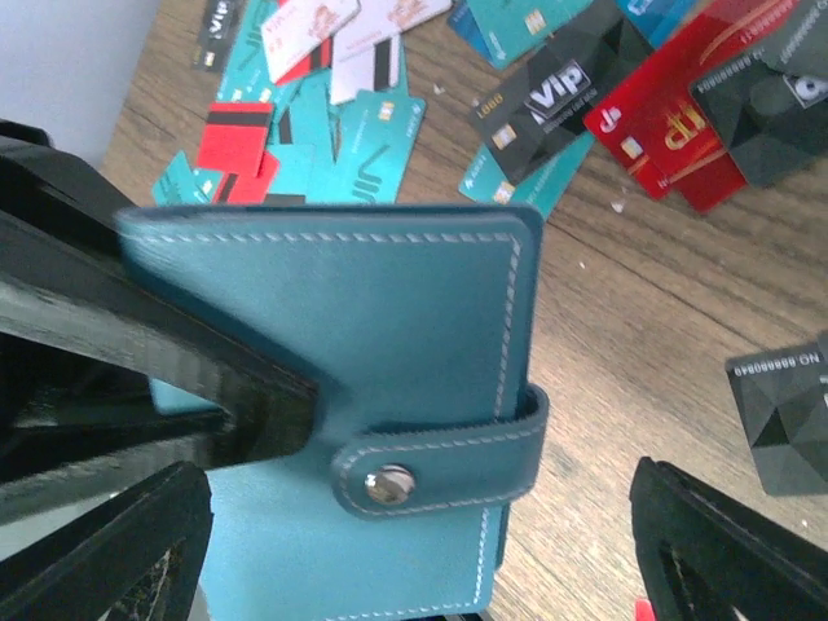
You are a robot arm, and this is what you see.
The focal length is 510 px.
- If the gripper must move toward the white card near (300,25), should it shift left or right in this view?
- left
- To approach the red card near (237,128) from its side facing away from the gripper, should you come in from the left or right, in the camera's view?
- left
